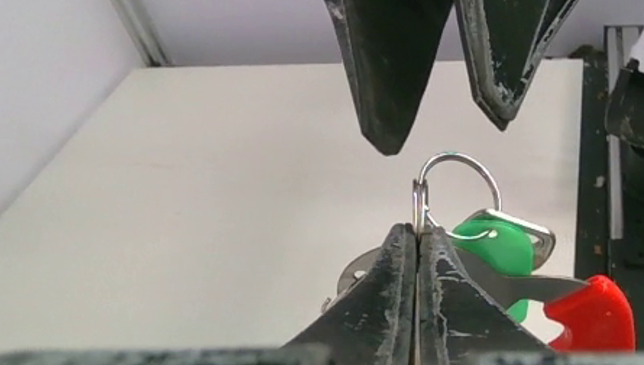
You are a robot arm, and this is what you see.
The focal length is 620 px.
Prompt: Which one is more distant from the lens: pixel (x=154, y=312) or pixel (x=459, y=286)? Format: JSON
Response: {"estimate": "pixel (x=154, y=312)"}

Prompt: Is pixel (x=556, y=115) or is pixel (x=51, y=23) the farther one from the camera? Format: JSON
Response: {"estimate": "pixel (x=51, y=23)"}

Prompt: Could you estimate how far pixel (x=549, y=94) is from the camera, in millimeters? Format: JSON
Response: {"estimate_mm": 742}

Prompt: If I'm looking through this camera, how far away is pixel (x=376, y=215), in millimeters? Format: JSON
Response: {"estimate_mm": 667}

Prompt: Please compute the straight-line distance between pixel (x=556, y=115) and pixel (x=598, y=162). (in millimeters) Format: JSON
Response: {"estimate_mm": 96}

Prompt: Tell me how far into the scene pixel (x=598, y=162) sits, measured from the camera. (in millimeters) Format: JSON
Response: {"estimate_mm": 641}

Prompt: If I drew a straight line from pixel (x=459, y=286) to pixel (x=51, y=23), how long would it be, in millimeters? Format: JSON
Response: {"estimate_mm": 935}

